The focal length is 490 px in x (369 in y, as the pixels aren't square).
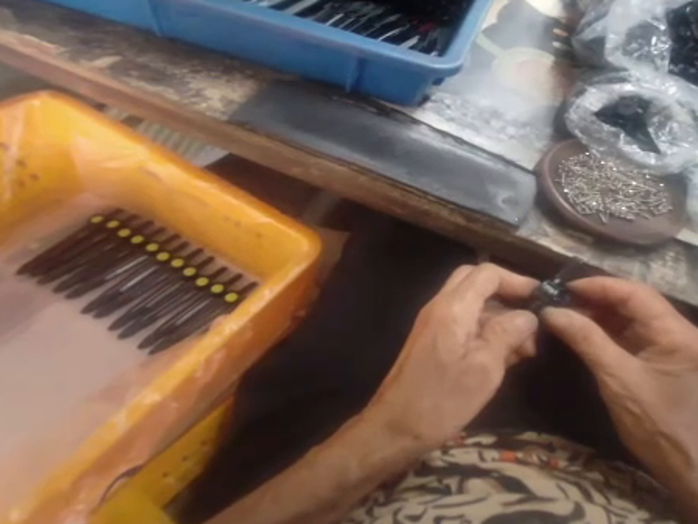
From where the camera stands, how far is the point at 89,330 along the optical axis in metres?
0.641

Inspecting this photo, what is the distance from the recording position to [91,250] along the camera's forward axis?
0.684m

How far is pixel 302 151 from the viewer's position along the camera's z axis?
329 mm

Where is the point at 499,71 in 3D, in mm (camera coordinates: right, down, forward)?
(134, -224, 394)

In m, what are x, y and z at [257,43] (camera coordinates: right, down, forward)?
(-0.069, -0.202, 0.327)

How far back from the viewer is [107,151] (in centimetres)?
49.2

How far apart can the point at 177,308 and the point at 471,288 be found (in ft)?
1.527

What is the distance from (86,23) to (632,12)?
42.7 centimetres

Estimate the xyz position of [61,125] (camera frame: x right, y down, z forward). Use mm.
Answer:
(-283, -181, 514)

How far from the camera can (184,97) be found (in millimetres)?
338

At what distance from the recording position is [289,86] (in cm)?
35.8

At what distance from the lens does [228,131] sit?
0.346 metres

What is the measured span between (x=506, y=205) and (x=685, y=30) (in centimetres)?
33.3

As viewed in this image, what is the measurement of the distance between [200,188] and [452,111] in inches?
9.83

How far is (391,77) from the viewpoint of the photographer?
319 mm

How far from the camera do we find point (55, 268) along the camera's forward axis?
67.4cm
